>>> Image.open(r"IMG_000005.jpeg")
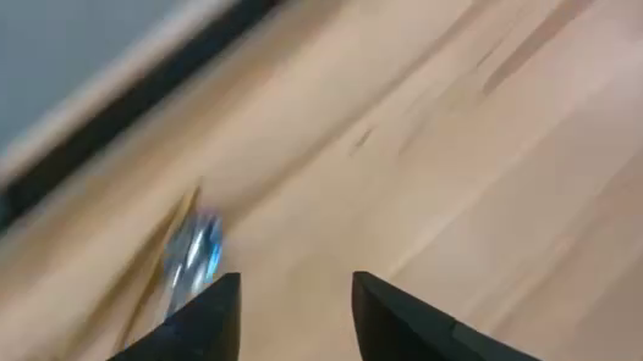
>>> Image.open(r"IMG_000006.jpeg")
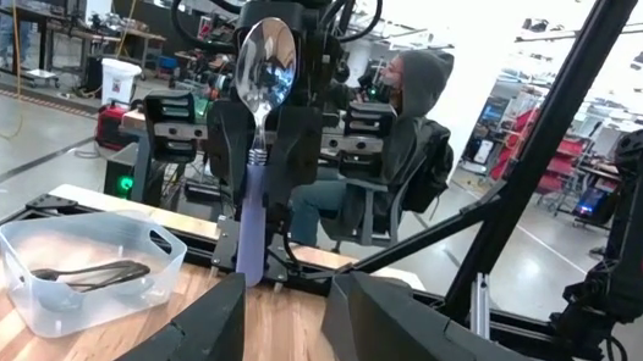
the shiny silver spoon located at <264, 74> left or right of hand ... Left
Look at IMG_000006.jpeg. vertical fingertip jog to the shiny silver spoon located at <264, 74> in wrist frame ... Up by 5.8 cm
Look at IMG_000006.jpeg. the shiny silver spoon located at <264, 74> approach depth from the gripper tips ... 15.3 cm
